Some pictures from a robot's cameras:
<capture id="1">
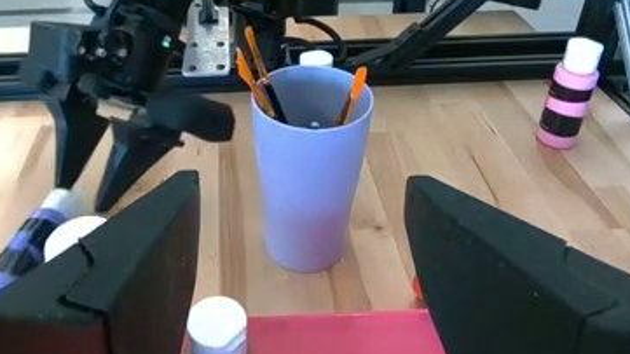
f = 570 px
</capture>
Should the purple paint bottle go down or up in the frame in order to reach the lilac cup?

down

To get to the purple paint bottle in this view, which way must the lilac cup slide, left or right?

right

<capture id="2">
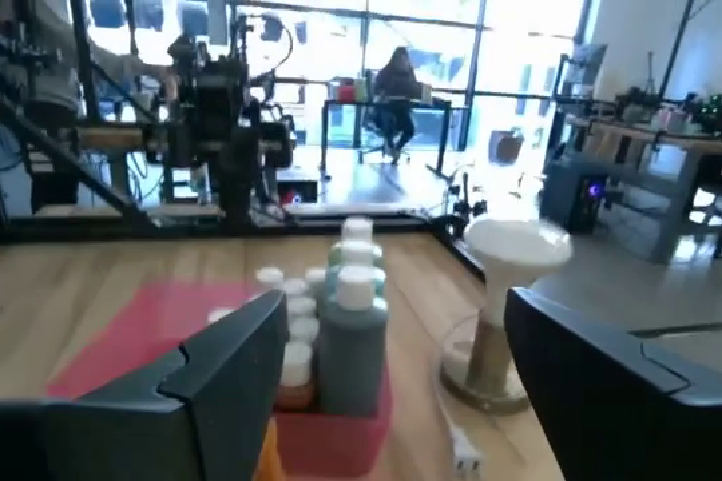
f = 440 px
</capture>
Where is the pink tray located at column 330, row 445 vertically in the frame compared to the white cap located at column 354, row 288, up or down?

down

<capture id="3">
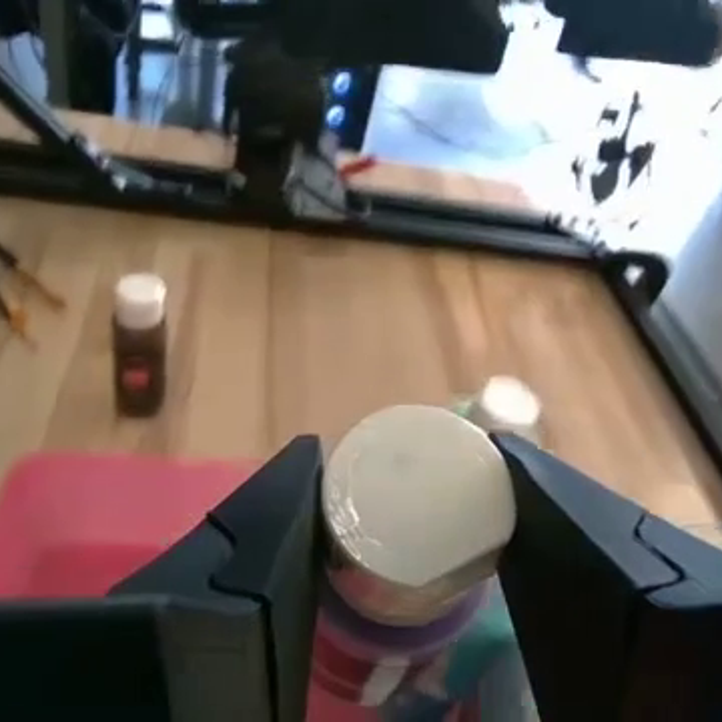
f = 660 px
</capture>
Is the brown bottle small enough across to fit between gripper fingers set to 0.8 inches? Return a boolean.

False

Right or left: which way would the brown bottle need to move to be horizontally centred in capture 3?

right

